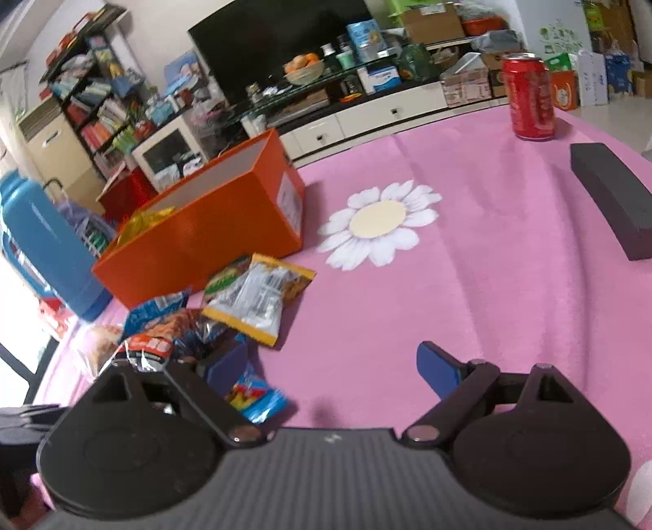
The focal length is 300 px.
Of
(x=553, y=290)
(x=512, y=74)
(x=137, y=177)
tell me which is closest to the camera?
(x=553, y=290)

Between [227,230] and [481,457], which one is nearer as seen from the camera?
[481,457]

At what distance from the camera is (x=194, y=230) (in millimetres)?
286

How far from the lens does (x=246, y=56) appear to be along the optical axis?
1383mm

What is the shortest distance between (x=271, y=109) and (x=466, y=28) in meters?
1.175

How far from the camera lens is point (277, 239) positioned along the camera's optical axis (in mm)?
304

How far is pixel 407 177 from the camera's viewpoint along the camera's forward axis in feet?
1.137

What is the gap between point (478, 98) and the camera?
124.0cm

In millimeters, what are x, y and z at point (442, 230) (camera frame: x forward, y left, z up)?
(255, -94, 36)

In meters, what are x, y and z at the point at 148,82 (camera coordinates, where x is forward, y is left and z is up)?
(1.617, 1.399, 1.403)

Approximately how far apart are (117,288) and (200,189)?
0.639 feet

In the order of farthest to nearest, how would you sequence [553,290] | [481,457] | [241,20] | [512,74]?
[241,20] > [512,74] > [553,290] > [481,457]

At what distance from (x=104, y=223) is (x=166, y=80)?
3.848 feet

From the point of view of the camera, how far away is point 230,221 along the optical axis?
284 millimetres

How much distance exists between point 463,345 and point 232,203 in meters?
0.230

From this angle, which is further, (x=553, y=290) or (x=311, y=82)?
(x=311, y=82)

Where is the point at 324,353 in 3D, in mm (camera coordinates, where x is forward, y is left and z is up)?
(210, 8, -58)

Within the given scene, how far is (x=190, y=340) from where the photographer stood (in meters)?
0.209

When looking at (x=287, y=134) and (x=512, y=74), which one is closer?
(x=512, y=74)

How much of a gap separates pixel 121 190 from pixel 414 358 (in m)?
2.093

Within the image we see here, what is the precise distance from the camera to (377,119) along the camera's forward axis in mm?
1372

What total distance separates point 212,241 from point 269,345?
132 mm

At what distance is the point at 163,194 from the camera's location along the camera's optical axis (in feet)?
1.398
